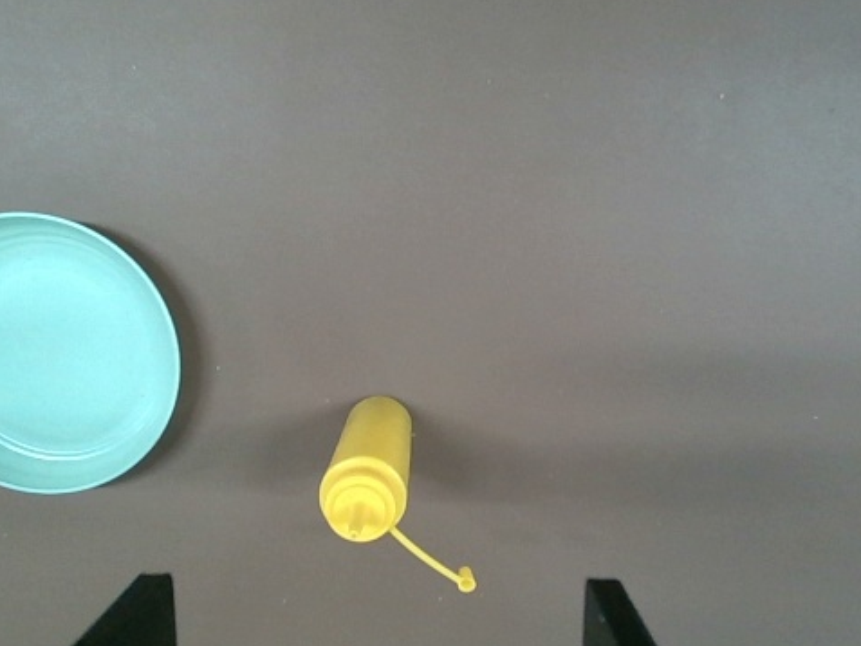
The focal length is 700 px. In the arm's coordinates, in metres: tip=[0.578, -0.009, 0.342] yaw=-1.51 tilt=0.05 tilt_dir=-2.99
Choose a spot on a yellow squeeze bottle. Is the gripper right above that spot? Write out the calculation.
Yellow squeeze bottle: pixel (365, 480)
Spot straight below the gripper: (410, 345)
Offset right in the image ≈ -0.021 m
Offset up in the image ≈ -0.045 m
Image right, in the arm's axes = (cos(yaw), sin(yaw)) = (cos(-1.51), sin(-1.51)) = (0.061, -0.998)
Image up, in the arm's axes = (-sin(yaw), cos(yaw)) = (0.998, 0.061)
Move = offset right * image right + offset up * image up = -0.021 * (0.061, -0.998) + (-0.045) * (0.998, 0.061) = (-0.046, 0.018) m
Goal = tip + move = (0.578, -0.009) + (-0.046, 0.018) = (0.532, 0.009) m
Length of the move = sqrt((-0.046)^2 + 0.018^2) = 0.049 m
Lined up (within 0.02 m)? 0.049 >= 0.02, so no
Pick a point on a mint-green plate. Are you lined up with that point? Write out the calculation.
Mint-green plate: pixel (37, 347)
Spot straight below the gripper: (410, 345)
Offset right in the image ≈ -0.266 m
Offset up in the image ≈ 0.003 m
Image right, in the arm's axes = (cos(yaw), sin(yaw)) = (cos(-1.51), sin(-1.51)) = (0.061, -0.998)
Image up, in the arm's axes = (-sin(yaw), cos(yaw)) = (0.998, 0.061)
Move = offset right * image right + offset up * image up = -0.266 * (0.061, -0.998) + 0.003 * (0.998, 0.061) = (-0.013, 0.266) m
Goal = tip + move = (0.578, -0.009) + (-0.013, 0.266) = (0.565, 0.257) m
Length of the move = sqrt((-0.013)^2 + 0.266^2) = 0.266 m
Lined up (within 0.02 m)? 0.266 >= 0.02, so no
